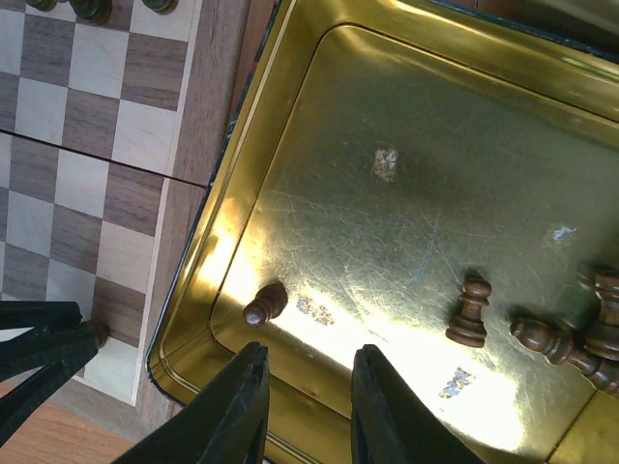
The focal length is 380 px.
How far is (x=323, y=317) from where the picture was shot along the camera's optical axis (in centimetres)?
18.4

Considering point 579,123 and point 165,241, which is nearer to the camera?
point 579,123

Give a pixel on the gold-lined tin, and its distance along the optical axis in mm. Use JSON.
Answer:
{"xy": [387, 194], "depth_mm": 168}

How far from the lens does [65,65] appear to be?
18.0 cm

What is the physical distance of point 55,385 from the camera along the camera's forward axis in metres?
0.17

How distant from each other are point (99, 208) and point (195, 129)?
66 millimetres

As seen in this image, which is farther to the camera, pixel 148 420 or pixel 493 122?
pixel 148 420

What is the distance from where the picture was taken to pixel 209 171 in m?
0.17

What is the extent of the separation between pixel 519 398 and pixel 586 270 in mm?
62

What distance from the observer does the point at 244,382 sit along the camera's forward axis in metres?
0.07

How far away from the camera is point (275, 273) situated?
18.7cm

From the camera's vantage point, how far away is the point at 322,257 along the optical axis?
180 millimetres

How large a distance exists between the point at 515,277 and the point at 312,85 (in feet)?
0.40

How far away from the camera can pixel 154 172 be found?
0.17 meters

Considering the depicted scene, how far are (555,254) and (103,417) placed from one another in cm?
23.5

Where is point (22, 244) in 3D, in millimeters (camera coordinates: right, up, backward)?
(-154, -8, -201)

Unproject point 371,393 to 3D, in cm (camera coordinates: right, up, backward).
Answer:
(1.2, -3.1, -7.1)
